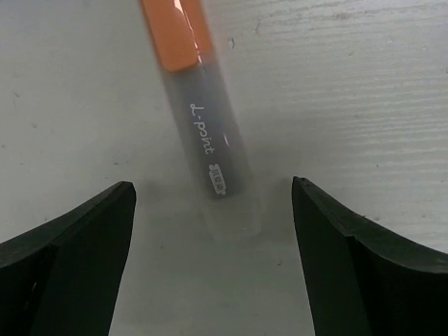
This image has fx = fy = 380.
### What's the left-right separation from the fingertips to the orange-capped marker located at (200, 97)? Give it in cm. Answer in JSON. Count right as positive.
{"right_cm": -0.5}

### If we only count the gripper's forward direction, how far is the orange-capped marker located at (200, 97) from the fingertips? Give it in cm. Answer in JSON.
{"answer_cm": 2.8}

